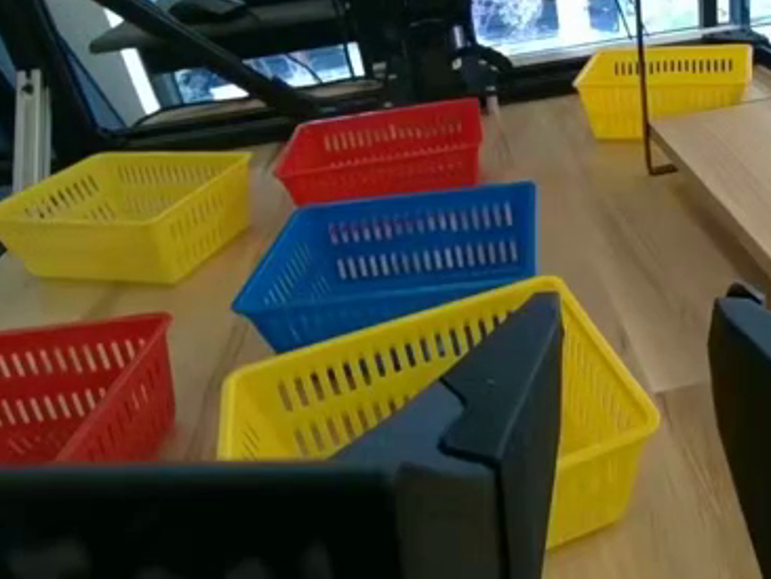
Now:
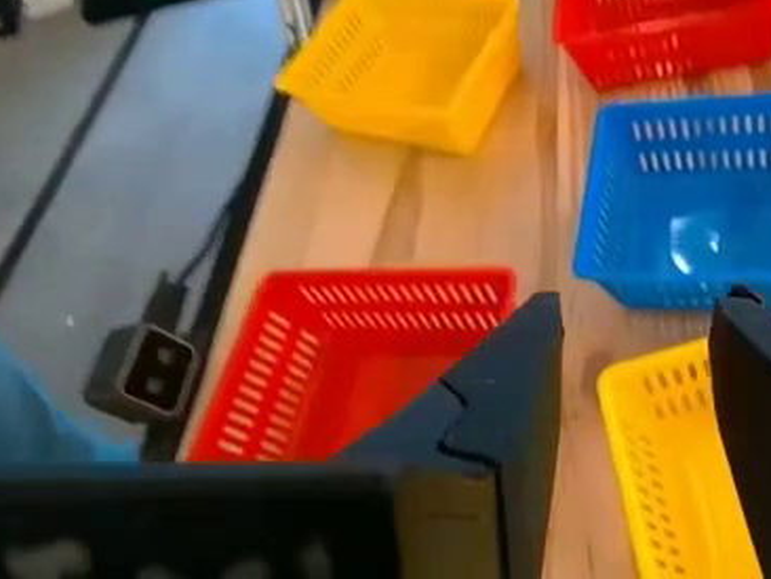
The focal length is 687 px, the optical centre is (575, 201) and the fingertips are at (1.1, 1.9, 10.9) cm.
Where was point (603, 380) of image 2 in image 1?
[230, 379]
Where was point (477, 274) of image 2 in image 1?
[129, 321]
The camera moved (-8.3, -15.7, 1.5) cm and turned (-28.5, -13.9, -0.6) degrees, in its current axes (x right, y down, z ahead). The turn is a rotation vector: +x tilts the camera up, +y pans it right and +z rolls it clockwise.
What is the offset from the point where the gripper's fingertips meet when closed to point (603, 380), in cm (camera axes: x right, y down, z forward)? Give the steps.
In image 1: (230, 379)
Lens distortion: small
With the camera's turn undone = (230, 379) rotated by (28.5, 13.9, 0.6) degrees = (422, 26)
Disparity in y = 26 - 380 = -354 px
Pixels from centre = 26 - 201 = -175 px
Depth = (focal length × move down - pixels from centre × move ahead) / disparity = (687 × (-15.7) - (-175) × 1.5) / (-354) = (-10785.9 - (-262.5)) / (-354) = -10523.4 / (-354) = 29.7 cm
Right of the camera = (x - centre x) × depth / focal length = (603 - 575) × 29.7 / 687 = 1.2 cm
Down from the camera = (y - centre y) × depth / focal length = (380 - 201) × 29.7 / 687 = 7.7 cm
Offset = (right, down, depth) - fingertips = (1.2, 7.7, 29.7) - (1.1, 1.9, 10.9) = (0.1, 5.8, 18.8) cm
Between the fingers? no
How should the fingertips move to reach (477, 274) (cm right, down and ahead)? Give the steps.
In image 1: (129, 321)
Lens distortion: small
With the camera's turn undone = (129, 321) rotated by (28.5, 13.9, 0.6) degrees = (328, -29)
Disparity in y = -29 - 274 = -303 px
Pixels from centre = -29 - 201 = -230 px
Depth = (focal length × move down - pixels from centre × move ahead) / disparity = (687 × (-15.7) - (-230) × 1.5) / (-303) = (-10785.9 - (-345)) / (-303) = -10440.9 / (-303) = 34.5 cm
Right of the camera = (x - centre x) × depth / focal length = (477 - 575) × 34.5 / 687 = -4.9 cm
Down from the camera = (y - centre y) × depth / focal length = (274 - 201) × 34.5 / 687 = 3.7 cm
Offset = (right, down, depth) - fingertips = (-4.9, 3.7, 34.5) - (1.1, 1.9, 10.9) = (-6.0, 1.8, 23.6) cm
Between the fingers? no
